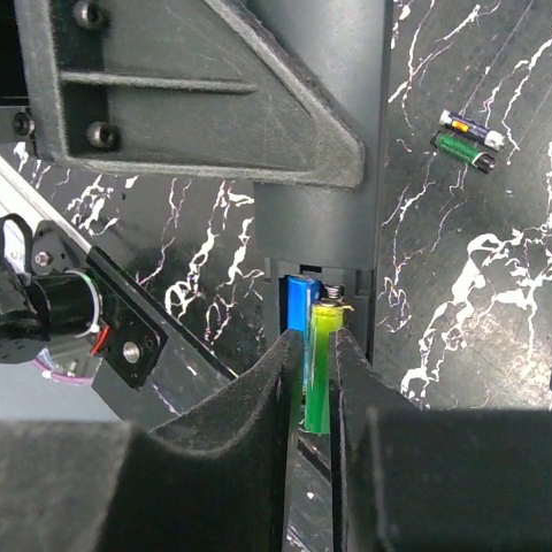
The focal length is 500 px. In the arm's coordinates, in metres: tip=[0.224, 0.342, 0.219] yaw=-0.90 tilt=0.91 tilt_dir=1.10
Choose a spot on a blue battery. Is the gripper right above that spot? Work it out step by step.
Blue battery: pixel (303, 286)
Going straight down, the gripper lands at: (314, 339)
Error right in the image ≈ -0.005 m
Error up in the image ≈ 0.015 m
Image right, in the arm's axes = (cos(yaw), sin(yaw)) = (cos(-0.90), sin(-0.90)) = (0.622, -0.783)
Image up, in the arm's axes = (-sin(yaw), cos(yaw)) = (0.783, 0.622)
Move = error right × image right + error up × image up = -0.005 × (0.622, -0.783) + 0.015 × (0.783, 0.622) = (0.009, 0.013) m
Goal = tip + move = (0.224, 0.342) + (0.009, 0.013) = (0.233, 0.355) m
Length of the move = √(0.009² + 0.013²) = 0.016 m
Lined up (within 0.02 m)? 0.016 < 0.02, so yes
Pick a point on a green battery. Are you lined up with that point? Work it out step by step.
Green battery: pixel (444, 140)
Going straight down, the gripper lands at: (314, 339)
Error right in the image ≈ -0.014 m, after correcting for the viewing angle (in raw pixels, the point is right of the landing spot)
Error up in the image ≈ 0.094 m
Image right, in the arm's axes = (cos(yaw), sin(yaw)) = (cos(-0.90), sin(-0.90)) = (0.622, -0.783)
Image up, in the arm's axes = (-sin(yaw), cos(yaw)) = (0.783, 0.622)
Move = error right × image right + error up × image up = -0.014 × (0.622, -0.783) + 0.094 × (0.783, 0.622) = (0.065, 0.069) m
Goal = tip + move = (0.224, 0.342) + (0.065, 0.069) = (0.289, 0.411) m
Length of the move = √(0.065² + 0.069²) = 0.095 m
Lined up (within 0.02 m)? 0.095 ≥ 0.02, so no
